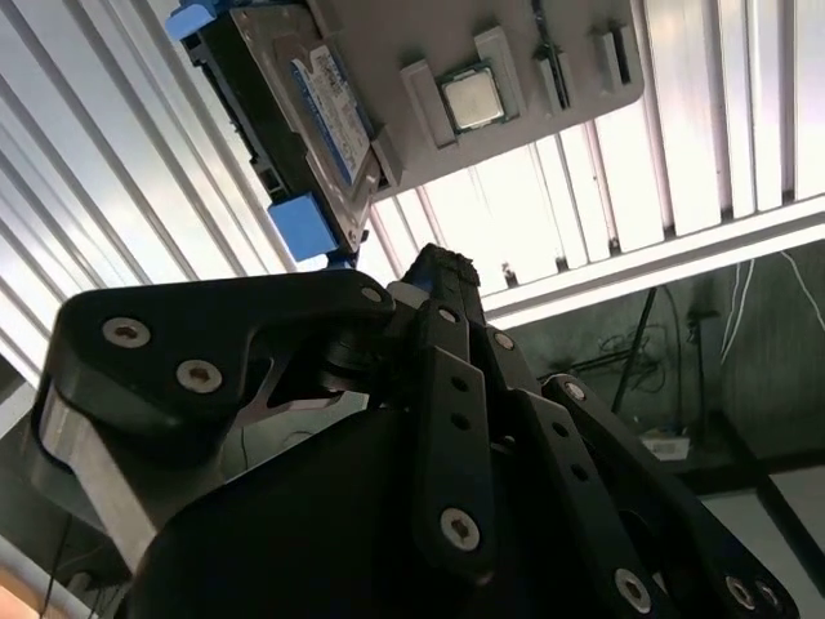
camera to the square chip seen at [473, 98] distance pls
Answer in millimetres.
316 millimetres
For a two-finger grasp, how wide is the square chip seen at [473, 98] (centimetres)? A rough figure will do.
3 centimetres
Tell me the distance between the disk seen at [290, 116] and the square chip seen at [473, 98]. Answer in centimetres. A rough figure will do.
16 centimetres
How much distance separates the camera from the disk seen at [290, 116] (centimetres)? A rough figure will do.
20 centimetres
